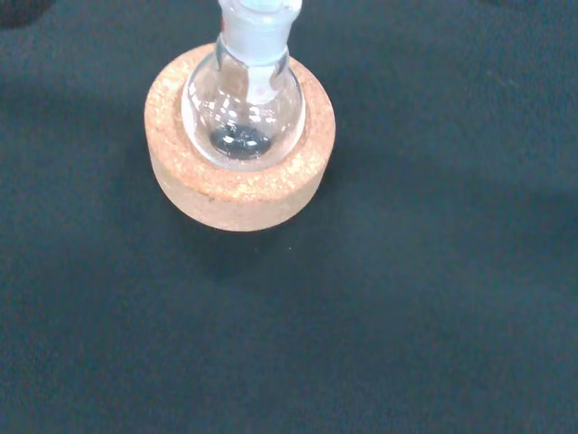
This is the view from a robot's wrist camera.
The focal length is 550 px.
Q: Compared with point (493, 203), is point (435, 20) farther from the camera?
A: yes
Q: How far into the scene is point (324, 350), counting from the camera? In inches, please. Round it.
A: approx. 9 in
Q: Depth reading at point (263, 94)? In inches, please. Round it.
A: approx. 8 in
Q: how far between point (43, 239) and point (435, 20)
In inches, please. Round it.
A: approx. 9 in
Q: Quick one: depth of point (43, 239)? In inches, please. Round it.
A: approx. 9 in
